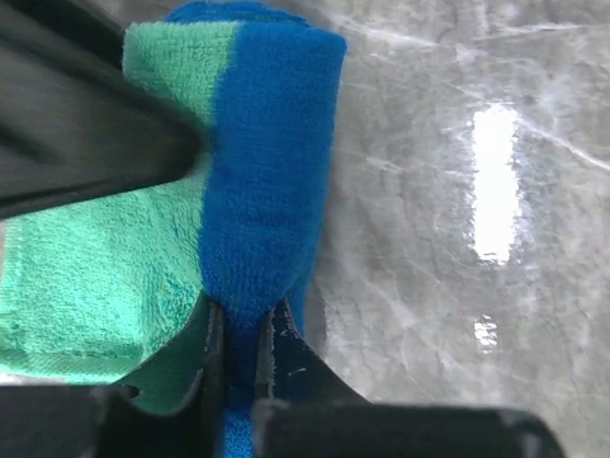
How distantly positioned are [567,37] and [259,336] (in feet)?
0.38

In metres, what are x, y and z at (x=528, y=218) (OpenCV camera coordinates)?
(0.068, -0.003, 0.157)

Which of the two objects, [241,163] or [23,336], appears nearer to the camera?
[241,163]

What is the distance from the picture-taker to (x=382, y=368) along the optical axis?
0.583 feet

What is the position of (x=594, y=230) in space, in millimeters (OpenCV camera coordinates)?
(87, 0, 155)

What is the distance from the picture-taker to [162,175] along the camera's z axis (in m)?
0.12

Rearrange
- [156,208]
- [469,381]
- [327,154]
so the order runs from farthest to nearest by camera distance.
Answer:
[469,381] → [156,208] → [327,154]

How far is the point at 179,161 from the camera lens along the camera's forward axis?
0.12 m

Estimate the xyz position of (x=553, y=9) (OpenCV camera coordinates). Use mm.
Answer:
(67, -60, 140)

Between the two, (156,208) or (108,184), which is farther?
(156,208)

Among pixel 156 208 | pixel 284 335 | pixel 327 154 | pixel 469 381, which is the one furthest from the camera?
pixel 469 381

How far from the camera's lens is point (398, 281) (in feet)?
0.55

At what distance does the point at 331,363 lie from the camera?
18.0cm

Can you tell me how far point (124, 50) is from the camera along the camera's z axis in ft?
0.41

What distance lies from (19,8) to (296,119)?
0.08 m

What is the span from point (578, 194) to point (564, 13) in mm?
51

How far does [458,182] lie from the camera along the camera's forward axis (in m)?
0.16

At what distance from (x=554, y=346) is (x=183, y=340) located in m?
0.13

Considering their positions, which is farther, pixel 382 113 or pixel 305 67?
pixel 382 113

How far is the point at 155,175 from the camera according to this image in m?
0.12

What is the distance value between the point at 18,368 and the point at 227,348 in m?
0.13

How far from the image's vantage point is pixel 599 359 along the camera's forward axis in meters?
0.17

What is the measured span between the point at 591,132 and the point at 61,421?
157 mm
